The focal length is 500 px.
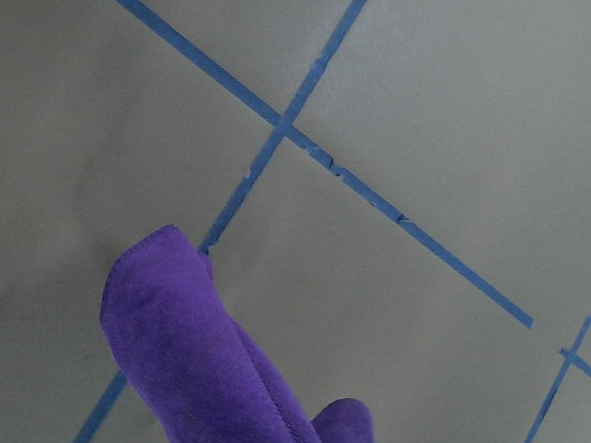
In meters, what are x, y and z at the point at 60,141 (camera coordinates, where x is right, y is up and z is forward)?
(-0.146, 0.050, 0.305)

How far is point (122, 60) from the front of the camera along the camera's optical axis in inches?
12.42

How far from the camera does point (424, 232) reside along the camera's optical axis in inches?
16.97

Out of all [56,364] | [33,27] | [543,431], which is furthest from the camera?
[543,431]

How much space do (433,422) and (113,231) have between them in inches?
12.99

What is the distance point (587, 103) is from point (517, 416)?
0.32 meters

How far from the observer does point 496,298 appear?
47.5 centimetres

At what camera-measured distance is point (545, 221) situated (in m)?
0.49

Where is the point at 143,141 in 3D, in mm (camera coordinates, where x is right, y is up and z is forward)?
(-100, 53, 326)

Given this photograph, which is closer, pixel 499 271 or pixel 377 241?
pixel 377 241

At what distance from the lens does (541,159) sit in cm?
48.1

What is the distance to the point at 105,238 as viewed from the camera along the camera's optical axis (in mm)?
322

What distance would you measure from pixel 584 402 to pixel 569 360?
59 mm

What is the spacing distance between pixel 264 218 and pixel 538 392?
0.35m

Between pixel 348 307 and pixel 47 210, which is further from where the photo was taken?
pixel 348 307

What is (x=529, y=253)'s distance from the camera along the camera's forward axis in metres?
0.49

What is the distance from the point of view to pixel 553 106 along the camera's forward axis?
1.574ft

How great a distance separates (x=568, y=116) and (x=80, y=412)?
49.6 cm

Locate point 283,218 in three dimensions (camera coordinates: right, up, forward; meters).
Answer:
(-0.009, 0.002, 0.374)

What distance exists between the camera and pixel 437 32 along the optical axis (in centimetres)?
41.5

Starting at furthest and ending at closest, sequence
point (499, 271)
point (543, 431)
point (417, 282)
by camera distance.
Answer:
point (543, 431) → point (499, 271) → point (417, 282)

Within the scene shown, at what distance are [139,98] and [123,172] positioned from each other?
4.9 centimetres

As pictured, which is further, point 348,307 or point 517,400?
point 517,400
